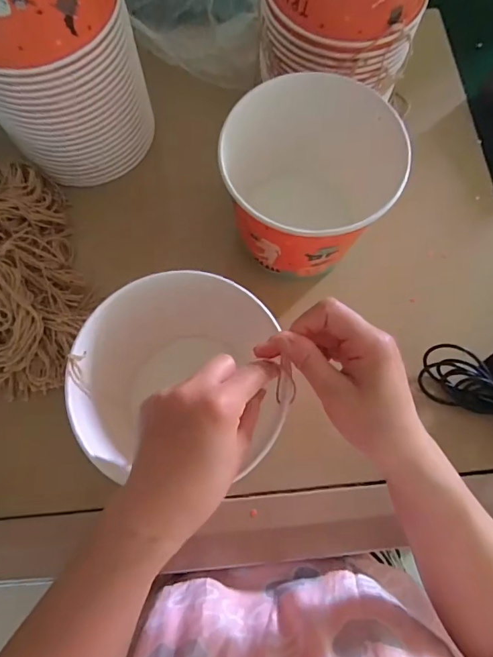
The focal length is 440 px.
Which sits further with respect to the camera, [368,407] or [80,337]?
[80,337]

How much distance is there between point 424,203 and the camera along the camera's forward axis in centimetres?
52.4

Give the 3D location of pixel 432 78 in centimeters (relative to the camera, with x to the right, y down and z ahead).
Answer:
(23.7, -32.0, 56.9)

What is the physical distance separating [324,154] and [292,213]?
6.4 centimetres

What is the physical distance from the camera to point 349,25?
16.03 inches

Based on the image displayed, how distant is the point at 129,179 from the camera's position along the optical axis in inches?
24.23

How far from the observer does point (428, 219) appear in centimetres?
51.7

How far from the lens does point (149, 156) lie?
61.3 centimetres

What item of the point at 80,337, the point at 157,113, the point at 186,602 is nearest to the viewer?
the point at 80,337

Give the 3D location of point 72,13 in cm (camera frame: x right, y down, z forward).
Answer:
(-13.9, -25.2, 34.9)

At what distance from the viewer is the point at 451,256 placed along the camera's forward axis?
1.651ft

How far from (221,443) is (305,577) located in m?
0.243

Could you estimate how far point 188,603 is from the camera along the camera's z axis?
373 mm

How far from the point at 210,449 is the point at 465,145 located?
1.646 feet

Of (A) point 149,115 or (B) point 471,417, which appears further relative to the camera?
(A) point 149,115

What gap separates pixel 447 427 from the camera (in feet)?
1.498

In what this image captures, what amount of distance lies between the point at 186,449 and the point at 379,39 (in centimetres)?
41.3

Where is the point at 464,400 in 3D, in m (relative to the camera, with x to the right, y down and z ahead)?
(0.214, 0.071, 0.438)

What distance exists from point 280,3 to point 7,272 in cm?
36.9

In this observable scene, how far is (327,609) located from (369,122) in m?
0.412

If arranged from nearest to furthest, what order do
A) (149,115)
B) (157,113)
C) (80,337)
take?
(80,337), (149,115), (157,113)

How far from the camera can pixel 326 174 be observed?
0.430 meters

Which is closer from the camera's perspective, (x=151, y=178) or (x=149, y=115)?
(x=149, y=115)
